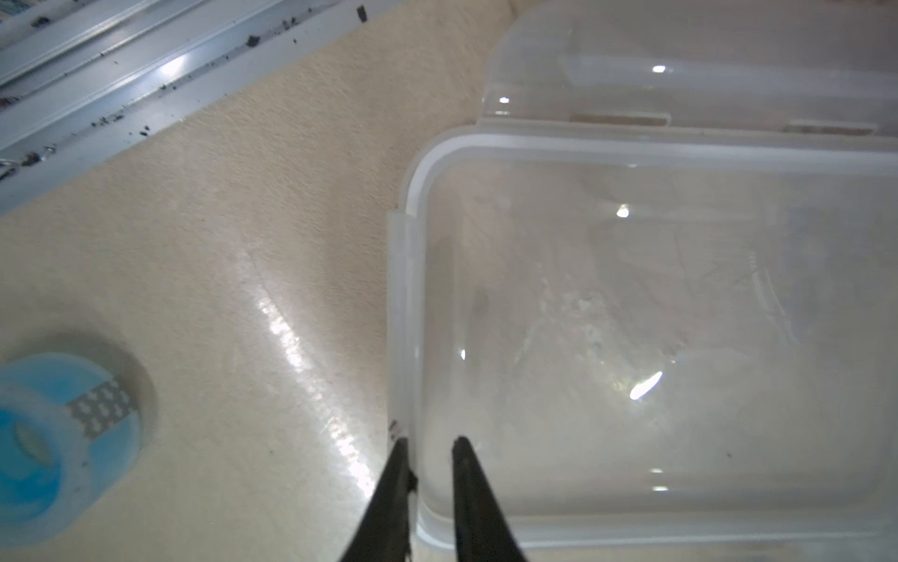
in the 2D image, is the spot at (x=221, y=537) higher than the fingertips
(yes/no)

No.

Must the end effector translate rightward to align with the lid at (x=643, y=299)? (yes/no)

Yes

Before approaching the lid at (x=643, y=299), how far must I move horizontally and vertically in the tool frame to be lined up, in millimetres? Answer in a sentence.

The sideways and vertical offset from the gripper's axis to the lid at (x=643, y=299) is 74 millimetres to the right and 30 millimetres up.

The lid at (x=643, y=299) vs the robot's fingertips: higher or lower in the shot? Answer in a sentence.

In the shot, the lid at (x=643, y=299) appears higher than the robot's fingertips.

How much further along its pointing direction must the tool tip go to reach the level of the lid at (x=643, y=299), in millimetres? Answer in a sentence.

The fingertips would draw even with the lid at (x=643, y=299) after a forward move of 32 millimetres.

